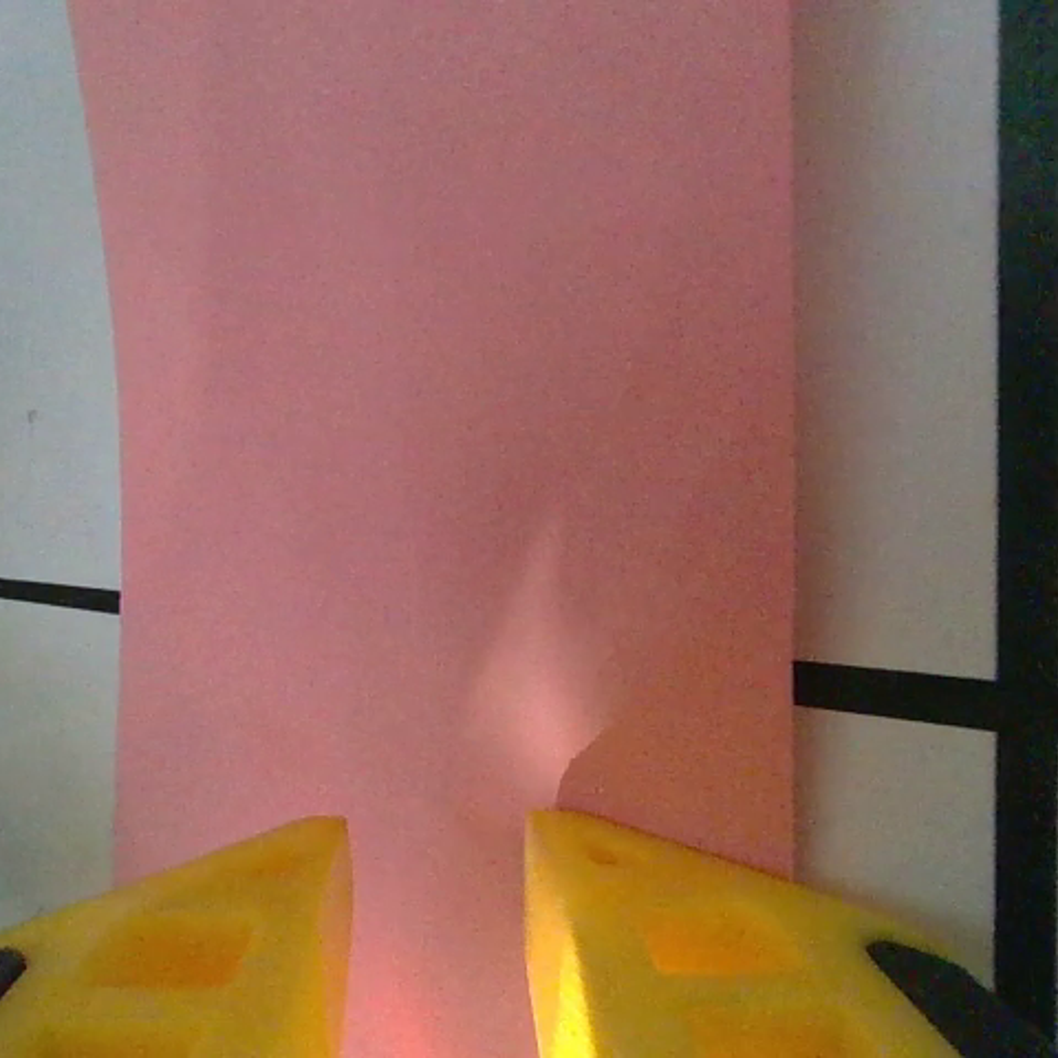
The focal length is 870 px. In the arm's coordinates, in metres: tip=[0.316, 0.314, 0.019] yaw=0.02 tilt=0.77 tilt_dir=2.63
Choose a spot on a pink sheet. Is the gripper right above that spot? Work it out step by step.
Pink sheet: pixel (450, 258)
Going straight down, the gripper lands at: (480, 834)
Gap right in the image ~ -0.001 m
Gap up in the image ~ 0.063 m
Image right, in the arm's axes = (cos(yaw), sin(yaw)) = (cos(0.02), sin(0.02)) = (1.000, 0.020)
Image up, in the arm's axes = (-sin(yaw), cos(yaw)) = (-0.020, 1.000)
Move = gap right * image right + gap up * image up = -0.001 * (1.000, 0.020) + 0.063 * (-0.020, 1.000) = (-0.002, 0.063) m
Target = tip + move = (0.316, 0.314) + (-0.002, 0.063) = (0.314, 0.377) m
Distance to move = sqrt((-0.002)**2 + 0.063**2) = 0.063 m
Lined up (within 0.02 m)? 0.063 >= 0.02, so no
